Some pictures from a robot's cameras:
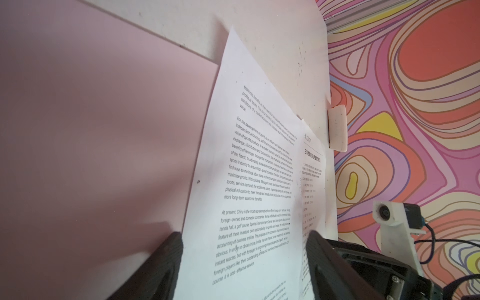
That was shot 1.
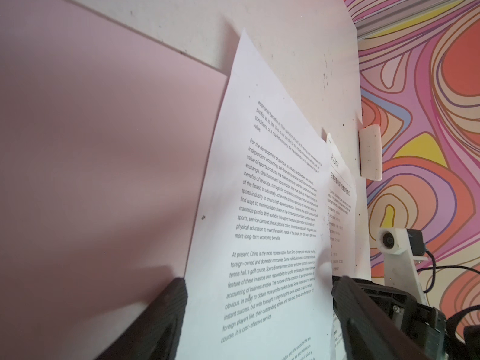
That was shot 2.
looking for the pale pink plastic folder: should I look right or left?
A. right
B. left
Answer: B
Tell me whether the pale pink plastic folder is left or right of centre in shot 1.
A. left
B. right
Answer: A
